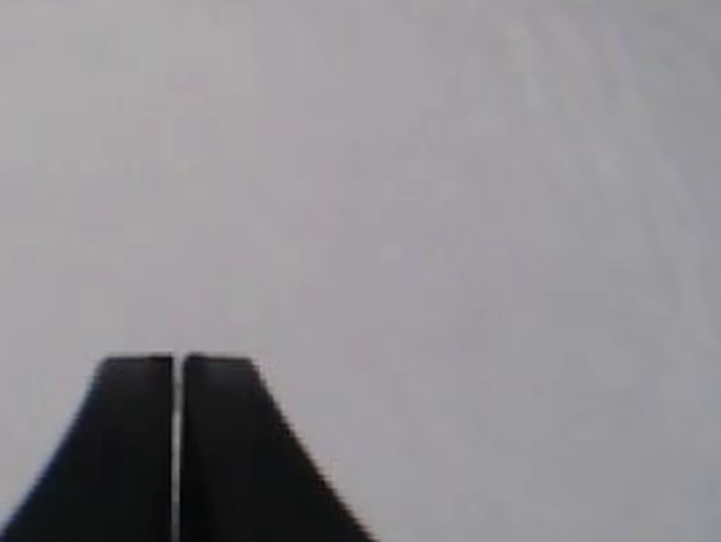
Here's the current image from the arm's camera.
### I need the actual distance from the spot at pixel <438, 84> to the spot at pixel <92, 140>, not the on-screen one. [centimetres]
They're about 9.0 centimeters apart.

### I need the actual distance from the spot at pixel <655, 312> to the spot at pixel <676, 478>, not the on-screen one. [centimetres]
They're about 4.0 centimeters apart.

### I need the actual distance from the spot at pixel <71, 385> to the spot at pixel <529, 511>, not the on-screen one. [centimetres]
They're about 9.3 centimeters apart.

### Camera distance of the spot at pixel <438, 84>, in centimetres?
It's about 33.9 centimeters away.

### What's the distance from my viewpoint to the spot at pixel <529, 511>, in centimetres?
It's about 26.8 centimeters away.

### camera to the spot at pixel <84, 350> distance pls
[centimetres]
Maybe 27.8 centimeters.

